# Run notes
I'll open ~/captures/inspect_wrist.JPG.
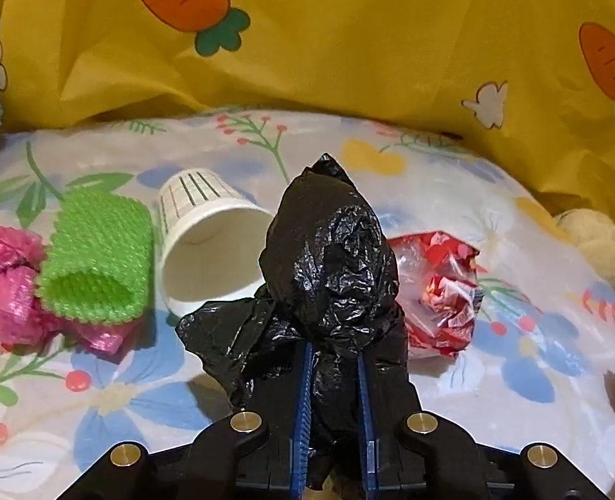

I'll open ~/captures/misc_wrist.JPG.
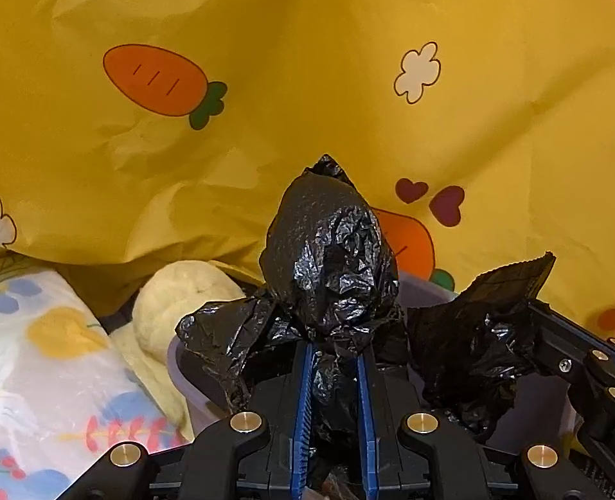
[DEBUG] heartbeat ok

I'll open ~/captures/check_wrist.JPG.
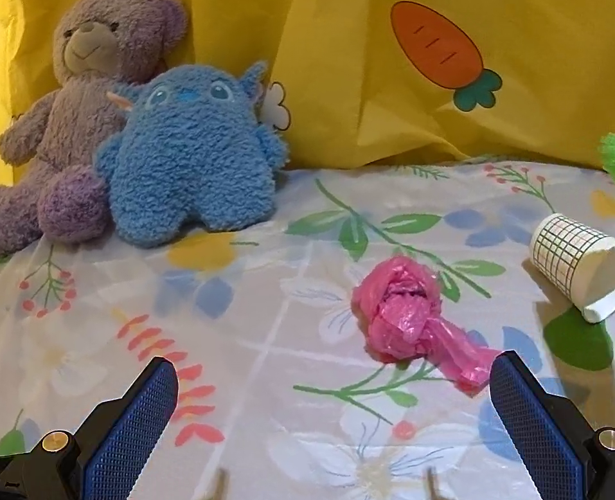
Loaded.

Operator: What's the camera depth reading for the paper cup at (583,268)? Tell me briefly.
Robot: The depth of the paper cup at (583,268) is 21.8 centimeters.
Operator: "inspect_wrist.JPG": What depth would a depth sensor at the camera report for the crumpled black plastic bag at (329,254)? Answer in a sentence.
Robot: The crumpled black plastic bag at (329,254) appears at a camera distance of 11.3 centimeters.
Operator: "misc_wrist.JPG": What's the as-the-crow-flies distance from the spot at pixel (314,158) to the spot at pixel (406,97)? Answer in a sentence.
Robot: The actual distance between the spot at pixel (314,158) and the spot at pixel (406,97) is close to 15.1 centimeters.
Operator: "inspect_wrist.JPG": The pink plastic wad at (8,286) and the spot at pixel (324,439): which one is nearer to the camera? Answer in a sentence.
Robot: In the comparison between the pink plastic wad at (8,286) and the spot at pixel (324,439), the closer to the camera is the spot at pixel (324,439).
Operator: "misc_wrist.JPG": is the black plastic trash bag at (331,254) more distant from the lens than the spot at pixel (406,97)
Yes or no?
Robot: no
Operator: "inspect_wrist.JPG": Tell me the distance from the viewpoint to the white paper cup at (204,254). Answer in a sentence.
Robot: The white paper cup at (204,254) appears at a camera distance of 18.4 centimeters.
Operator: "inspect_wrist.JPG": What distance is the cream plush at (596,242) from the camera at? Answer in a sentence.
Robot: The distance between the lens and the cream plush at (596,242) is 37.5 centimeters.
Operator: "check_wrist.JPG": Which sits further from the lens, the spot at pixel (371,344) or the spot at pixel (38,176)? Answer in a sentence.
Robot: Between the spot at pixel (38,176) and the spot at pixel (371,344), the greater distance from the camera belongs to the spot at pixel (38,176).
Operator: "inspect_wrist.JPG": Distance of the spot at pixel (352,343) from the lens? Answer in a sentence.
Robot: The image puts the spot at pixel (352,343) at a depth of 10.9 centimeters.
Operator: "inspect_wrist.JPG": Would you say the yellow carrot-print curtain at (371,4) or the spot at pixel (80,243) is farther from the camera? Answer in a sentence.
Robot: Of the yellow carrot-print curtain at (371,4) and the spot at pixel (80,243), the one sitting further away is the yellow carrot-print curtain at (371,4).
